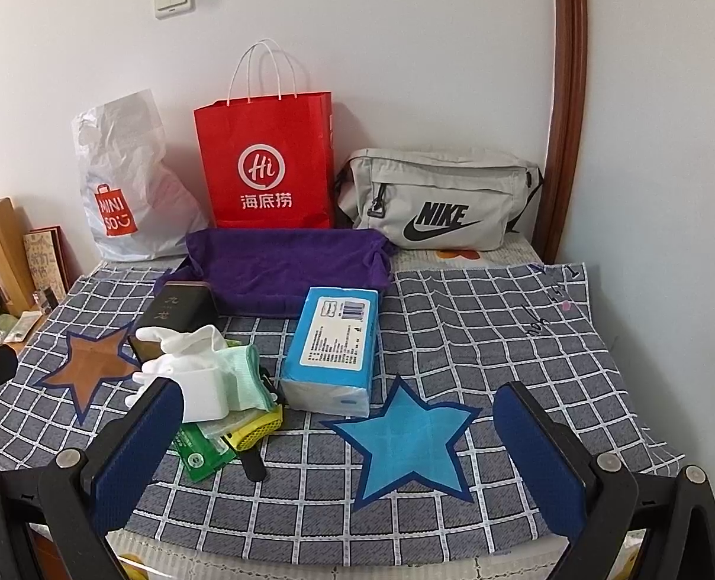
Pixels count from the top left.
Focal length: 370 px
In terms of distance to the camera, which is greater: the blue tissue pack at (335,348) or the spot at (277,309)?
the spot at (277,309)
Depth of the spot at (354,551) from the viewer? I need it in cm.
about 25.5 cm
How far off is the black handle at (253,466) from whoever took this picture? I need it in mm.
about 323 mm
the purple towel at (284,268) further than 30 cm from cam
yes
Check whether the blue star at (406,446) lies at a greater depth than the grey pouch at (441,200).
no
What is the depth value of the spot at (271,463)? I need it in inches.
about 13.0 in
